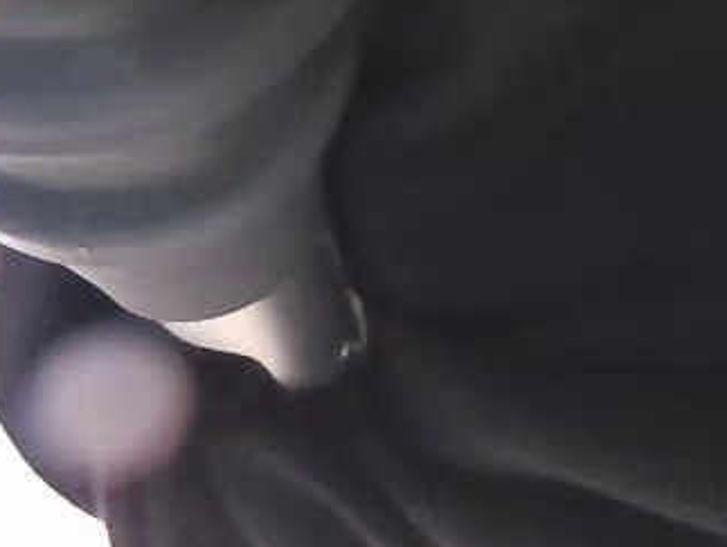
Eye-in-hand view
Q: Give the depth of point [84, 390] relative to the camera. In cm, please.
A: The camera sees point [84, 390] at a depth of 9.9 cm.
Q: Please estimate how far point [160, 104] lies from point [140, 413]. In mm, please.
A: Point [160, 104] and point [140, 413] are 52 mm apart.
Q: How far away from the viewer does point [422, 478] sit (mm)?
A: Point [422, 478] is at a depth of 82 mm.
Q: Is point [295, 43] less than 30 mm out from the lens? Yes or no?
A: No
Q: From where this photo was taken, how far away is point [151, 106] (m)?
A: Point [151, 106] is at a depth of 0.060 m.
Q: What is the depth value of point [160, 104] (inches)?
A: Measured from the camera, point [160, 104] is 2.4 in away.
